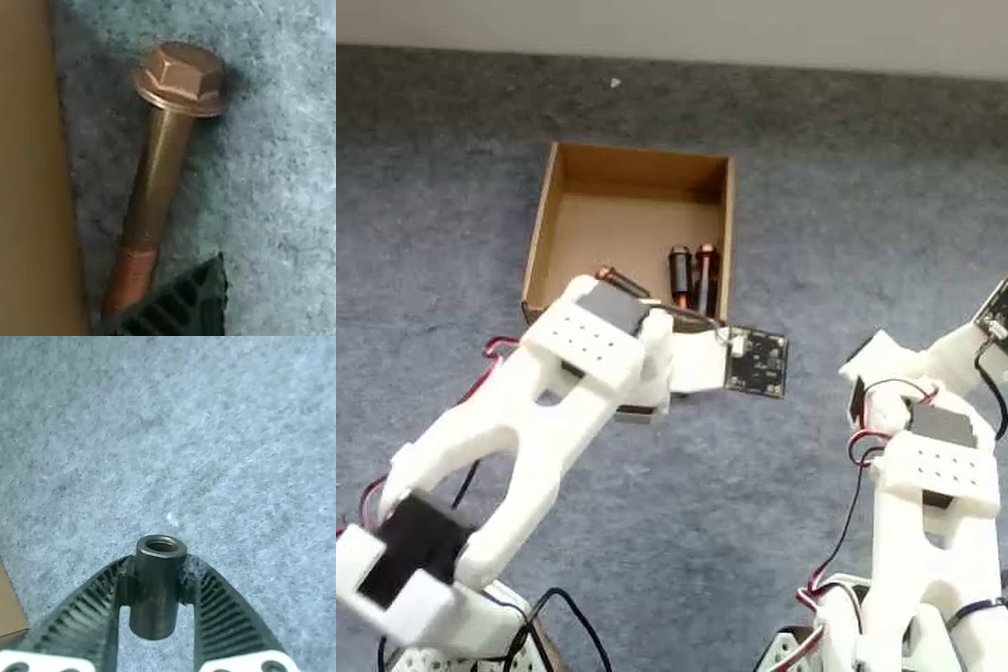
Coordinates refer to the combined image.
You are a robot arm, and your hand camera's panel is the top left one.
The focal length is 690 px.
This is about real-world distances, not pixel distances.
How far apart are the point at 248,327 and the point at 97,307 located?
1.59 inches

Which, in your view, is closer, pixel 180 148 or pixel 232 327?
pixel 180 148

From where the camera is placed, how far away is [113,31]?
158 millimetres

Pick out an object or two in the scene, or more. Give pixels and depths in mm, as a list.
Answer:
- copper bolt [167, 161]: 153 mm

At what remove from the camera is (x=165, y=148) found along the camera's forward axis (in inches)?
5.94

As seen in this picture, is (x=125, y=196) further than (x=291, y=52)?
Yes

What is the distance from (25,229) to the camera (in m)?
0.150

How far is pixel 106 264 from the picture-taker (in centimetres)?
18.0

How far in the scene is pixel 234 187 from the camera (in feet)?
0.531

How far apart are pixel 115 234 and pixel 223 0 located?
0.065 metres

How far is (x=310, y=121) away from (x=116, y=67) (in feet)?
0.151

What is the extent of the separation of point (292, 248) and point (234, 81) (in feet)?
0.139

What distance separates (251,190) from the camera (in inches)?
6.33

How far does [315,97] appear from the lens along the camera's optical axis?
0.487ft

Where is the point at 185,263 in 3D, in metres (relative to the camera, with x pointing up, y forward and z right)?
(-0.024, 0.173, 0.004)

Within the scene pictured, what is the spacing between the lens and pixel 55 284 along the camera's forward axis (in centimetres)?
16.4

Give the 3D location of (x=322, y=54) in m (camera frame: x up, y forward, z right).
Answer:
(0.024, 0.145, 0.033)
